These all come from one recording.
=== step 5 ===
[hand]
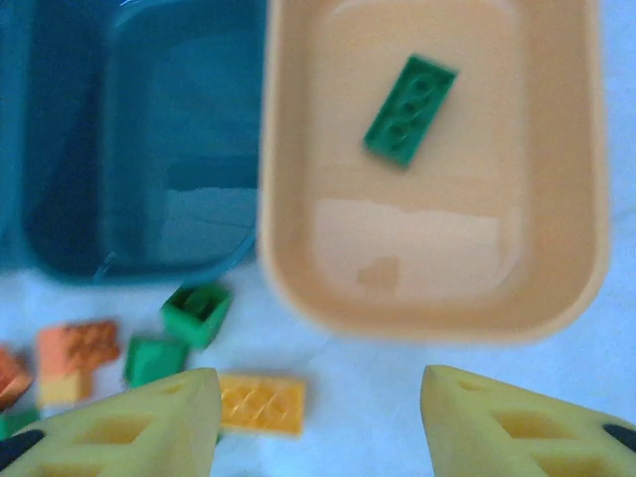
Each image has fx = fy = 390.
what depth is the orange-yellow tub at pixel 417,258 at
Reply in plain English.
Seen from the camera, the orange-yellow tub at pixel 417,258 lies at a depth of 25.1cm.

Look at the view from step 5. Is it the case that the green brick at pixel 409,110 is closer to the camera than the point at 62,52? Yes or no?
Yes

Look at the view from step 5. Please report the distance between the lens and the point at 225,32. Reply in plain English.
The point at 225,32 has a depth from the camera of 29.6cm.

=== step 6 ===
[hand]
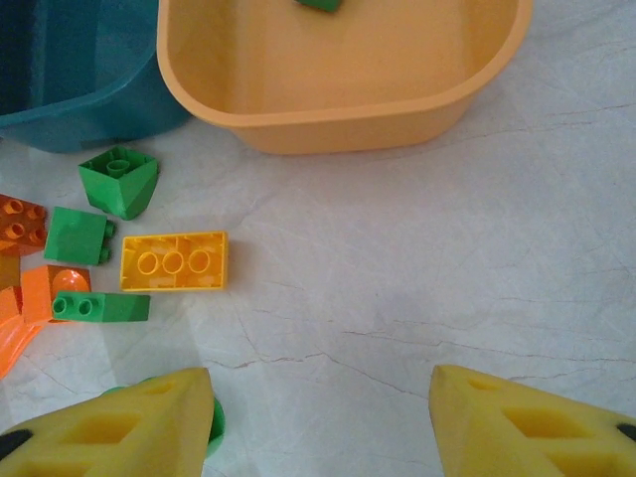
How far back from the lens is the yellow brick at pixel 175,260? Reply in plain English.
The range from the camera to the yellow brick at pixel 175,260 is 21.8cm.

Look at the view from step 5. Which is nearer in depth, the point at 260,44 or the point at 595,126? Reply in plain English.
For the point at 260,44 versus the point at 595,126, closer to the camera is the point at 595,126.

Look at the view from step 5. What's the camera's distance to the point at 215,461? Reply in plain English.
The distance between the lens and the point at 215,461 is 26.0cm.

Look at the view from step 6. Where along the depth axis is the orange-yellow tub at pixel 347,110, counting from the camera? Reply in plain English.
As far as I can tell, the orange-yellow tub at pixel 347,110 is 15.8cm from the camera.

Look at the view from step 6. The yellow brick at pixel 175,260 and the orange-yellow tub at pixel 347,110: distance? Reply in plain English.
A string stretched from the yellow brick at pixel 175,260 to the orange-yellow tub at pixel 347,110 would measure 12.6cm.

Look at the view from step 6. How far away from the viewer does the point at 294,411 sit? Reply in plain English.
The camera sees the point at 294,411 at a depth of 20.8cm.

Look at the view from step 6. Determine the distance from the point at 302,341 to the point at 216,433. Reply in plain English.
As the crow flies, the point at 302,341 to the point at 216,433 is 6.8cm.

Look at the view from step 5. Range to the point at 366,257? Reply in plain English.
The point at 366,257 is at a depth of 25.7cm.

